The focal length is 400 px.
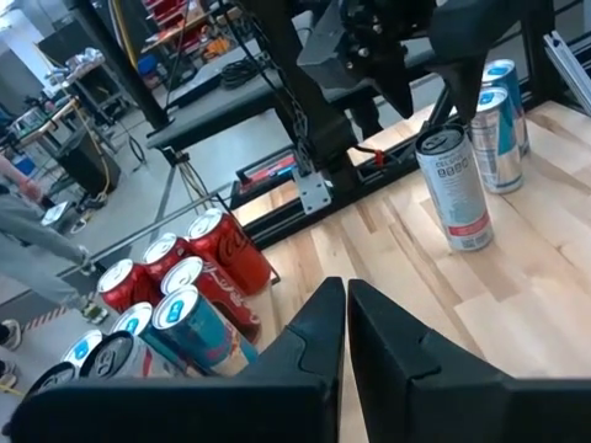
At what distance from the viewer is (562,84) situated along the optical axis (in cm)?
62.2

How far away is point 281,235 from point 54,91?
499.2 centimetres

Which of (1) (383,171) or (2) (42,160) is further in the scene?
(2) (42,160)

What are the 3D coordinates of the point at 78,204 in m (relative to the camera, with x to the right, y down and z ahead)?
(-2.235, -0.170, 4.167)

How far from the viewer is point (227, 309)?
17.70 inches

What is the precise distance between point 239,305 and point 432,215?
0.304 metres

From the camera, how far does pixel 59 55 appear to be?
484.3 cm

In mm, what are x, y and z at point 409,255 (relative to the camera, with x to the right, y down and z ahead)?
(156, 46, 539)

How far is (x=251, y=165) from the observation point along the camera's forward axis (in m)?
2.106

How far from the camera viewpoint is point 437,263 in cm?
50.3

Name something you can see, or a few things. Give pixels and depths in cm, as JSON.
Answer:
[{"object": "silver can", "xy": [501, 123], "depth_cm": 47.7}]

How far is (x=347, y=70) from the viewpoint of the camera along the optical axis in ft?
0.890

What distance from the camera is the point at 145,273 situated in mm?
515

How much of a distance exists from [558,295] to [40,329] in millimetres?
3146

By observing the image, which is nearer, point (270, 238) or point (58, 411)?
point (58, 411)

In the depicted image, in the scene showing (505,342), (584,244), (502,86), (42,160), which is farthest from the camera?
(42,160)

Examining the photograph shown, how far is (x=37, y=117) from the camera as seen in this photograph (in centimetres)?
431.9

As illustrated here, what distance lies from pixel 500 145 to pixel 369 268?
0.232 meters
